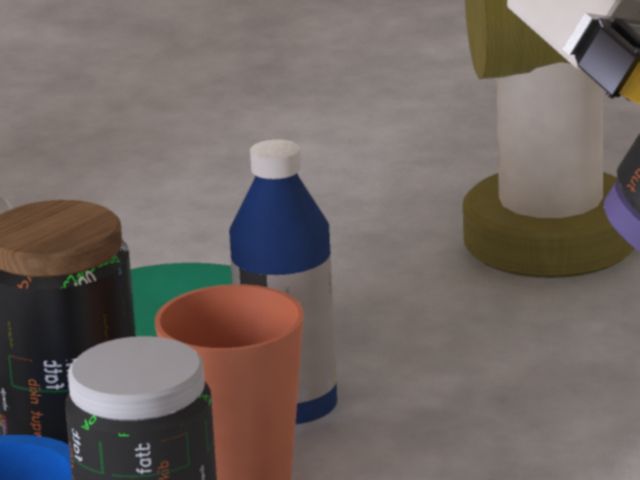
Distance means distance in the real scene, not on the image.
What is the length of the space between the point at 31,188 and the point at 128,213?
0.093 metres

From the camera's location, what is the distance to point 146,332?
1.778 meters

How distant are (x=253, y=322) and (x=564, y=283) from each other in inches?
12.44

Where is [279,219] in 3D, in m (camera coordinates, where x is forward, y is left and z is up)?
(1.612, 0.024, 0.012)

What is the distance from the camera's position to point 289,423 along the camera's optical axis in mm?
1559

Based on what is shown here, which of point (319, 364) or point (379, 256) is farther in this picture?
point (379, 256)

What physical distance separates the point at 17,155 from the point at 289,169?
51.5 centimetres

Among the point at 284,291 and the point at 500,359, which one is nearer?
the point at 284,291

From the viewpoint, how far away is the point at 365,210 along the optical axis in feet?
6.407

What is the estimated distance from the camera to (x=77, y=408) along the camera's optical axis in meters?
1.417

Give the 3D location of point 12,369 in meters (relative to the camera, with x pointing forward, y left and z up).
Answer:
(1.581, 0.181, -0.076)

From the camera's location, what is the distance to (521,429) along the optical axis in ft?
5.392

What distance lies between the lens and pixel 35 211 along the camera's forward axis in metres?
1.601

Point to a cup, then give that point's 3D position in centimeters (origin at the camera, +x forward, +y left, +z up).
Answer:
(245, 372), at (151.8, 4.2, -7.5)

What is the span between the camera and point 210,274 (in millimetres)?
1835

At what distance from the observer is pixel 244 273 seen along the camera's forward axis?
162.8 cm

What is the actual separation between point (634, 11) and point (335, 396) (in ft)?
1.392

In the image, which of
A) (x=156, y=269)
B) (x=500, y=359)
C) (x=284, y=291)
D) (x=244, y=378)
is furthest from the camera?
(x=156, y=269)
